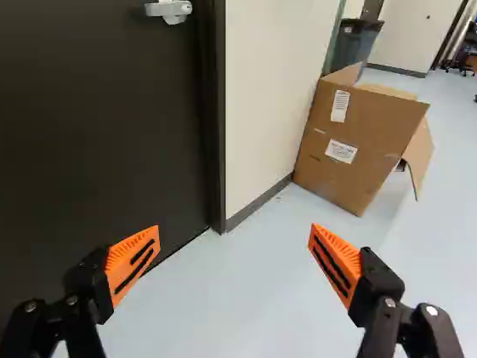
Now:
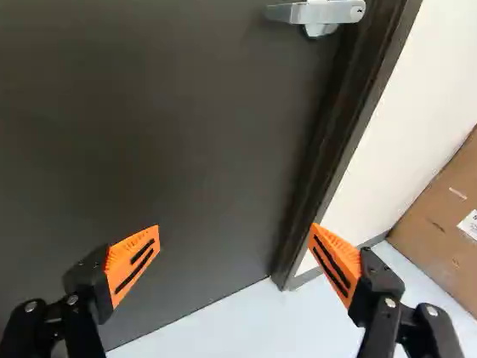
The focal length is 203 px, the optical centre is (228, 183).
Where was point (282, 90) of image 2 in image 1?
[162, 62]
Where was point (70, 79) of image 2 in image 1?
[2, 60]
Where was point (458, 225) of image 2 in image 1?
[326, 153]
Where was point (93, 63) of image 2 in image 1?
[16, 48]
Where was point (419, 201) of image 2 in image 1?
[302, 144]
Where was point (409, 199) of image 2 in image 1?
[294, 143]
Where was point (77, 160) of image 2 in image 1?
[13, 121]
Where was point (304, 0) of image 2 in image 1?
[157, 1]
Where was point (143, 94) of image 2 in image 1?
[56, 68]
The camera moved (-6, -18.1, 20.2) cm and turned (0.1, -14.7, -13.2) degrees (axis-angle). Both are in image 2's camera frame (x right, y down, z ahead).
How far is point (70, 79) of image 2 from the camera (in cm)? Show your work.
Match in image 1: (2, 60)
Lens distortion: too large to triangulate
Estimated depth ≈ 25.3 cm
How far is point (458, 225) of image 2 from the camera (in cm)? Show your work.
Match in image 1: (326, 153)
Lens distortion: too large to triangulate
Estimated depth ≈ 81.3 cm
